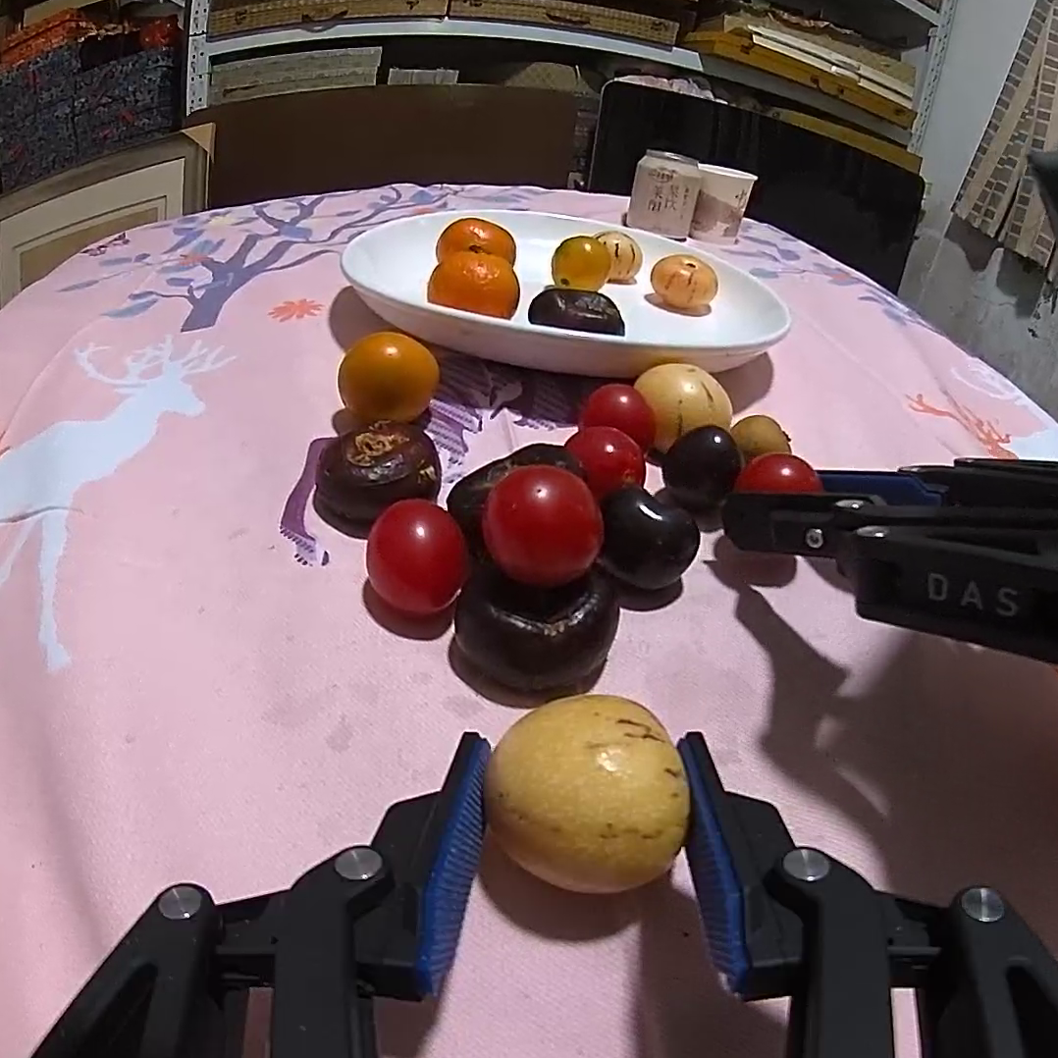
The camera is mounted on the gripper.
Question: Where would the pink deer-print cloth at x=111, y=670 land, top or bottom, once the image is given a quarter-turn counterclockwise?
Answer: bottom

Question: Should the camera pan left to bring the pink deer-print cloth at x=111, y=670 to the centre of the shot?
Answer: yes

